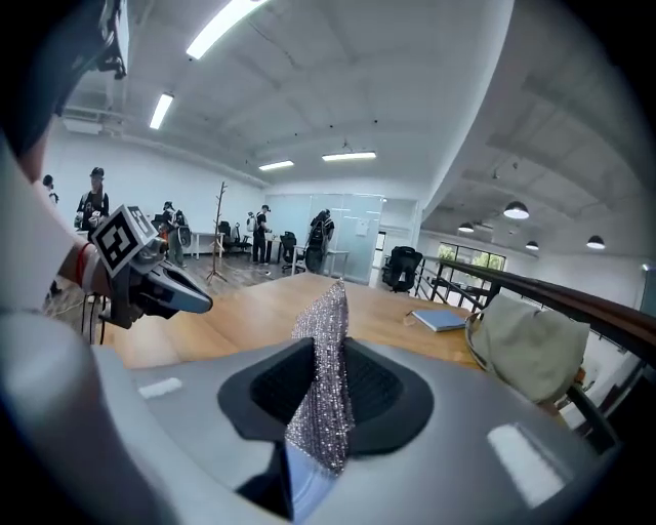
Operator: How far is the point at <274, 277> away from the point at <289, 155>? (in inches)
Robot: 145.3 in
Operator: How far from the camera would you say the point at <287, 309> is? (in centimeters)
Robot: Somewhere near 46.3 cm.
